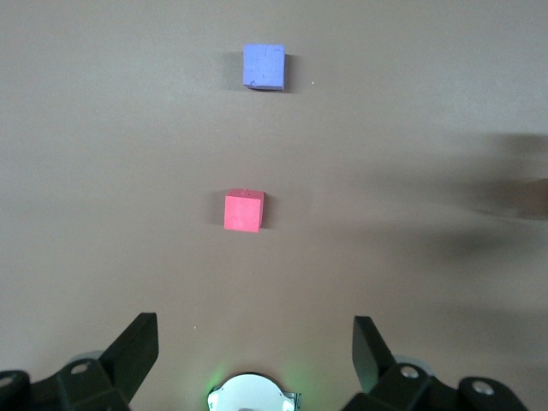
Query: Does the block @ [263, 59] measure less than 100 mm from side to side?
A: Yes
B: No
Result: A: Yes
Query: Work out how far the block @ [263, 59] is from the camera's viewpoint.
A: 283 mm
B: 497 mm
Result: B: 497 mm
